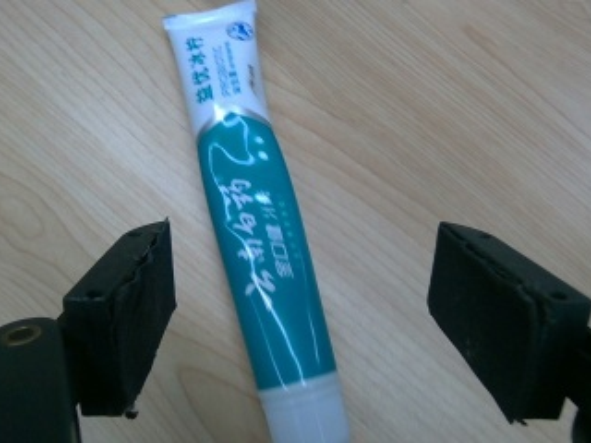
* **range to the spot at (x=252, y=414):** 154 mm
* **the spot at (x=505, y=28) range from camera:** 226 mm
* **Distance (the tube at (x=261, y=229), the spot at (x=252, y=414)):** 72 mm
